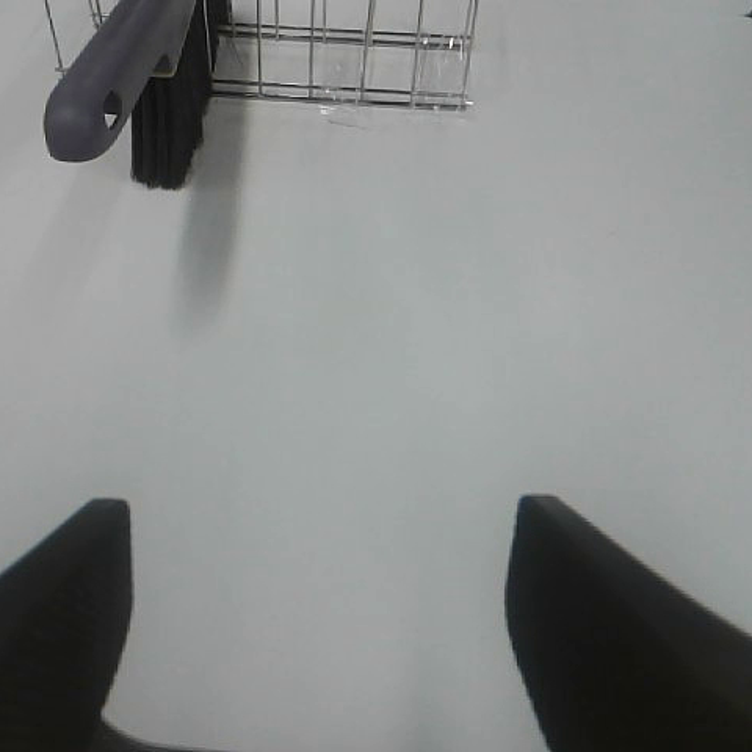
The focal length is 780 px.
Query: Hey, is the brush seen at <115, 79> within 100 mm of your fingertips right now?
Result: no
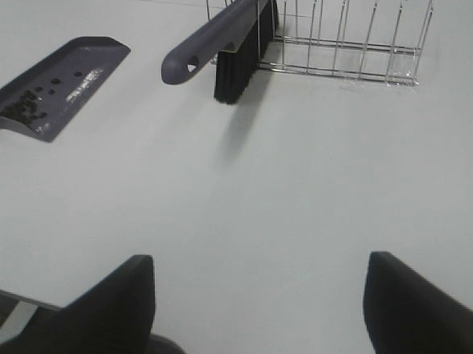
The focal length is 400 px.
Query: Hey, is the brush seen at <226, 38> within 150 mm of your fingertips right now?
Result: no
